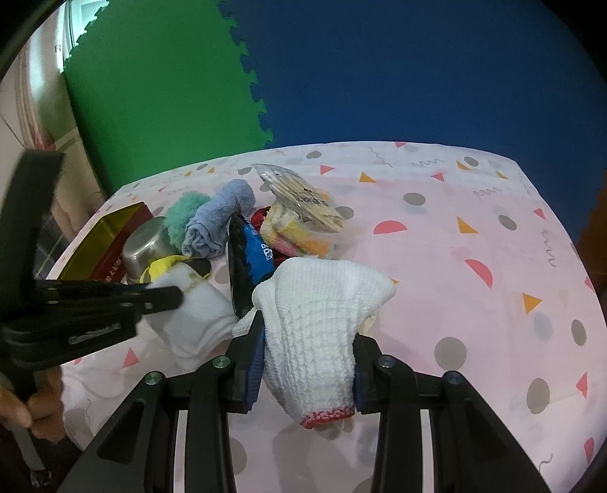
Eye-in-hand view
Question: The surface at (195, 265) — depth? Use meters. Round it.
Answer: About 0.24 meters from the camera.

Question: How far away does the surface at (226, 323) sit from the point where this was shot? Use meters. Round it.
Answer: About 0.16 meters.

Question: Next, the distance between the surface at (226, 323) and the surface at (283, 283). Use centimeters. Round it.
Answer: About 8 centimeters.

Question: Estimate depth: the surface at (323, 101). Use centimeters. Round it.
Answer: I'd estimate 39 centimeters.

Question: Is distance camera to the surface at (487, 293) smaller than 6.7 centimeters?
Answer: no

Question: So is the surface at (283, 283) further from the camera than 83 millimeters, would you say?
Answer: yes

